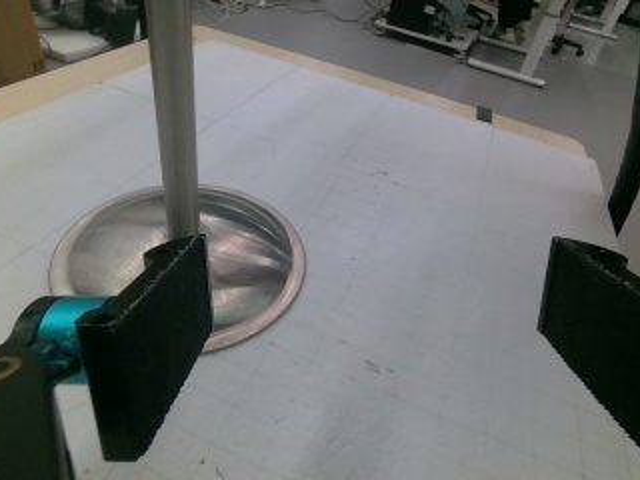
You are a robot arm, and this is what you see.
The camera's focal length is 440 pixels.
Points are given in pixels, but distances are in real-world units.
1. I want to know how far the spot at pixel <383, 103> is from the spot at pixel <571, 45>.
3936 millimetres
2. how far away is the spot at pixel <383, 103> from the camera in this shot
508 millimetres
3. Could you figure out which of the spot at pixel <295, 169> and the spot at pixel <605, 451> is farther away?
the spot at pixel <295, 169>
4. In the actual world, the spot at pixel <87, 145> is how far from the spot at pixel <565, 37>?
4427 millimetres
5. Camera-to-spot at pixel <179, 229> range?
253 millimetres
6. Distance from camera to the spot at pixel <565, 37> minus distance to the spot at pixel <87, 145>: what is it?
3353 millimetres
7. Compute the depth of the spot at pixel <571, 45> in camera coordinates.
3541 millimetres
